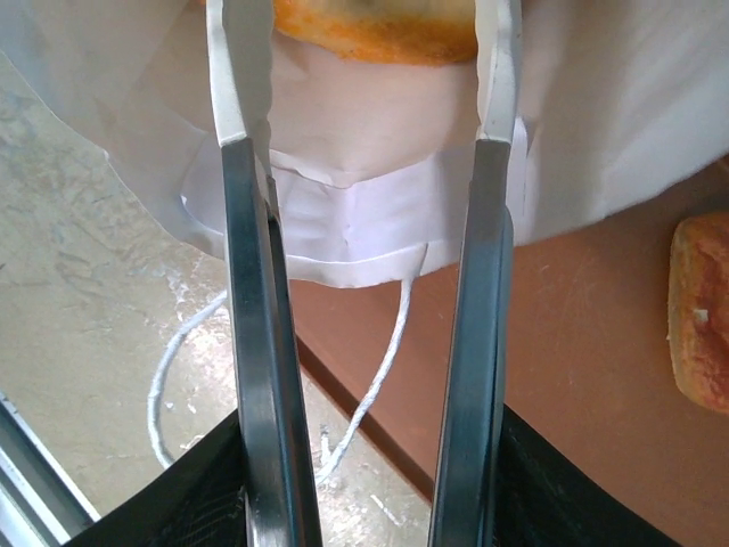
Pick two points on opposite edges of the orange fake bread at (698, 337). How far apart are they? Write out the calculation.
Actual size ≈ 10.3 cm
Edge pixels: (698, 217), (698, 403)
Size in the image = 403 - 217 = 186 px
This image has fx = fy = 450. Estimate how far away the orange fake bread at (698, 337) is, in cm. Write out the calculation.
Depth = focal length * actual size / size in the image = 450 * 10.3 / 186 = 24.9 cm
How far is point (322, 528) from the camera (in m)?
0.287
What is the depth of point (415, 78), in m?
0.217
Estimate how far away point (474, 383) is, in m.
0.078
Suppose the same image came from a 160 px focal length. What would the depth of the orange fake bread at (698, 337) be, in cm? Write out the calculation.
Depth = focal length * actual size / size in the image = 160 * 10.3 / 186 = 8.9 cm
